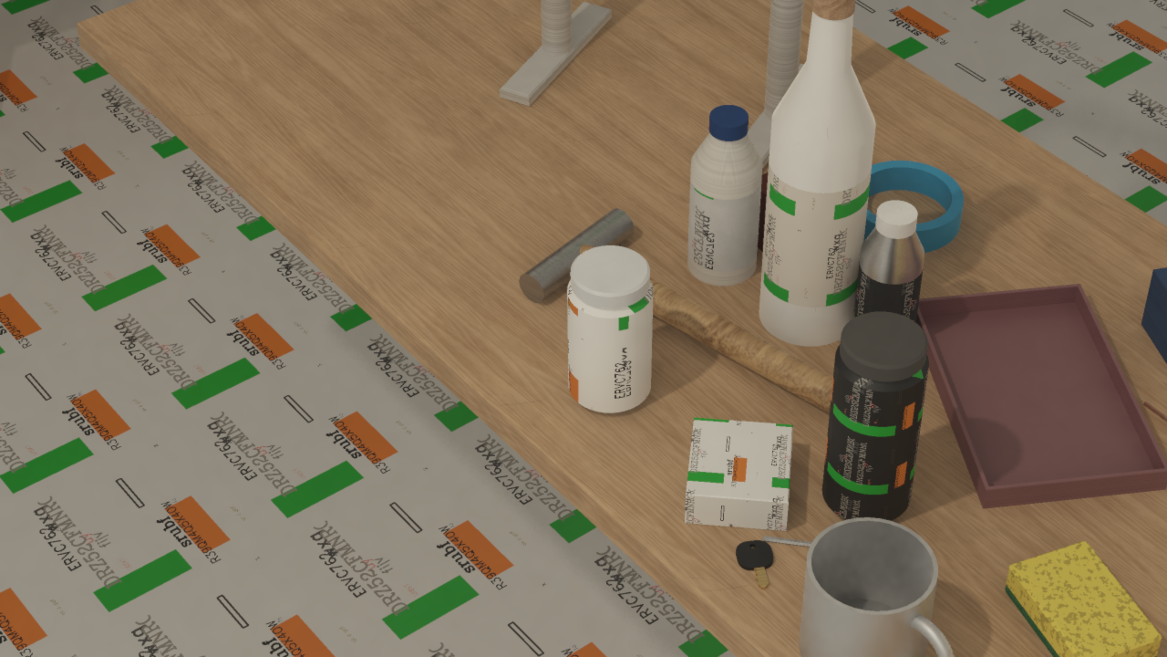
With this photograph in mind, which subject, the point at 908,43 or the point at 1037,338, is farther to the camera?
the point at 908,43

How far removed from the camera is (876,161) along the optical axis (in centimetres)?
185.4

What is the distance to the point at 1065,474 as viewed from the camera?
156.6cm

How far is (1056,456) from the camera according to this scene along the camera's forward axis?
158.0 centimetres

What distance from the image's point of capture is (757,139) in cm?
185.8

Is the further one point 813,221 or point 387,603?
point 387,603

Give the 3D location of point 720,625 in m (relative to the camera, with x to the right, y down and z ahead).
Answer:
(0.094, 0.203, 1.478)

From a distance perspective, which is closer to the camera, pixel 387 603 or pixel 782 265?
pixel 782 265

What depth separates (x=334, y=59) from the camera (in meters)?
1.97

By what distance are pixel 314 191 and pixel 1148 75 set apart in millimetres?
1951

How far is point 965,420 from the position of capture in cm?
160.9

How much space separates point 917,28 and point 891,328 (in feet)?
6.98

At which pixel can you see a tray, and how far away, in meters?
(1037, 397), 1.627 meters

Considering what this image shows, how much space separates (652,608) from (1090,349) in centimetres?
101.0

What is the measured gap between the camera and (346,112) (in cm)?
191.1

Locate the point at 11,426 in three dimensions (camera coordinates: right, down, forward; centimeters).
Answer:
(-74.5, 12.8, 281.3)

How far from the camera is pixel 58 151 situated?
3.26 meters

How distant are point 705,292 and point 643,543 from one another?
27.6 centimetres
